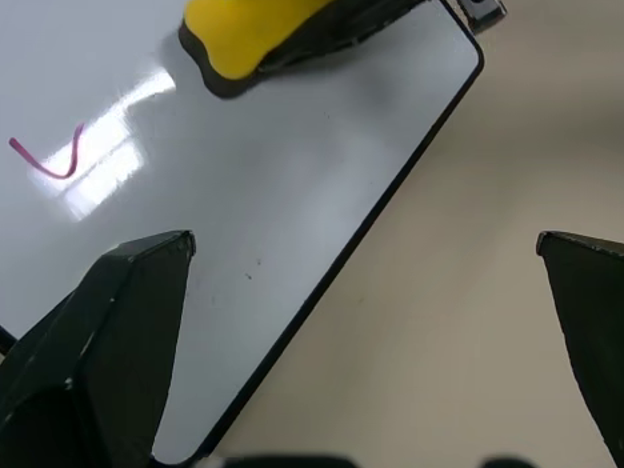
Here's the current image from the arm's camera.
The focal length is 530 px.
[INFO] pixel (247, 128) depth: 19.7 cm
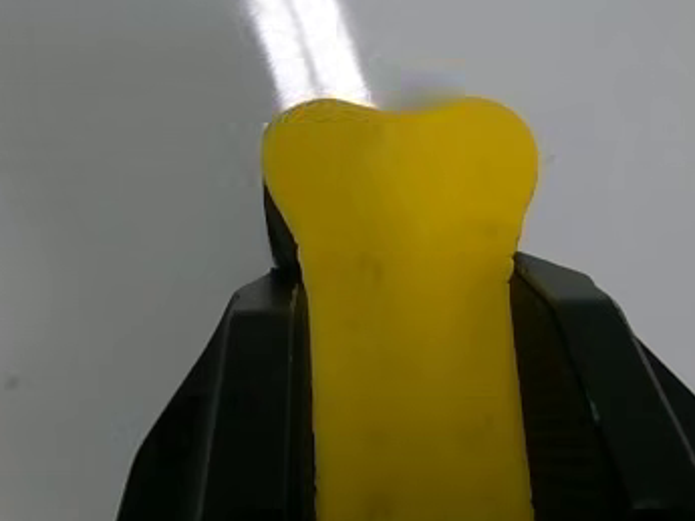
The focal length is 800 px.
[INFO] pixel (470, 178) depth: 9.4 cm
